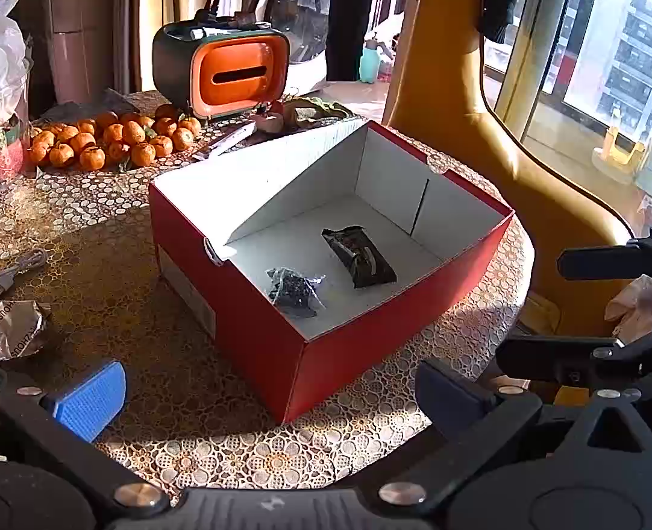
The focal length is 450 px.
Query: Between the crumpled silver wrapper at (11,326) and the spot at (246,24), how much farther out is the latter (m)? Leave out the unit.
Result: 0.355
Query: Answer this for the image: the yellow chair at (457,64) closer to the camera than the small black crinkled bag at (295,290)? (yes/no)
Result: no
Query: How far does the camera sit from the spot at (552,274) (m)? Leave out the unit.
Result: 0.844
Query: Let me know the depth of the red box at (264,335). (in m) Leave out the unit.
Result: 0.298
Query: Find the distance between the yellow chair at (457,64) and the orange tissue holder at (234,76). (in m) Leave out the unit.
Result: 0.438
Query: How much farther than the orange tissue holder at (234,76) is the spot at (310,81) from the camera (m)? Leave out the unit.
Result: 1.531
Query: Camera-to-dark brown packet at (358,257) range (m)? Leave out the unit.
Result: 0.453
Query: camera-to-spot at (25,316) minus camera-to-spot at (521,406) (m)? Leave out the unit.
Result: 0.222
